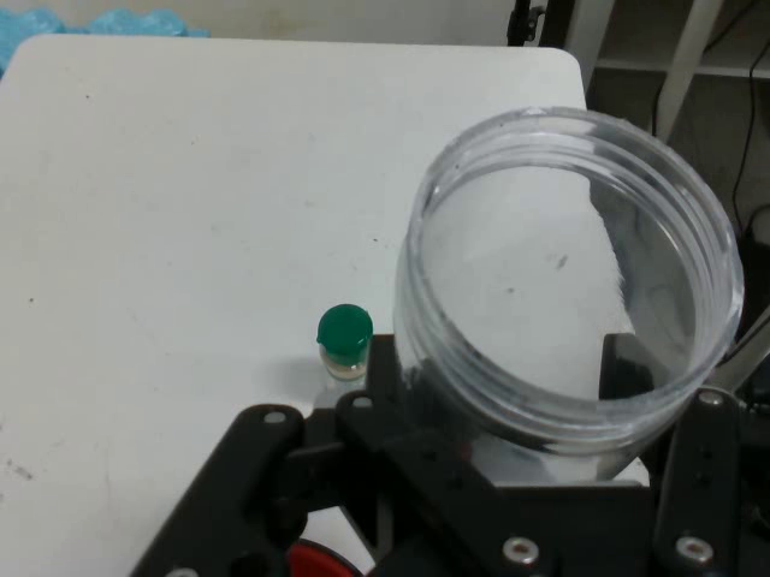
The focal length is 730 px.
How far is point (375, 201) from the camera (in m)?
0.663
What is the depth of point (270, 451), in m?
0.128
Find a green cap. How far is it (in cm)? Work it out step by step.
Position in the image: (345, 329)
Edge pixels: (335, 361), (352, 305)
Apparent span = sqrt((352 - 335)^2 + (361 - 305)^2) = 59 px
Actual span ≈ 3.9 cm
Depth = focal length * actual span / apparent span = 730 * 3.9 / 59 = 48.3 cm
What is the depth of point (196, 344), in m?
0.583
